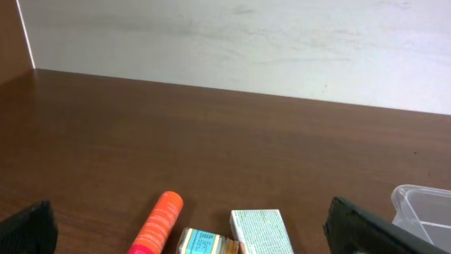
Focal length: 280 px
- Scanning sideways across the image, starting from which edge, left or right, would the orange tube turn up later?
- right
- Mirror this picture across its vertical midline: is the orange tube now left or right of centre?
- right
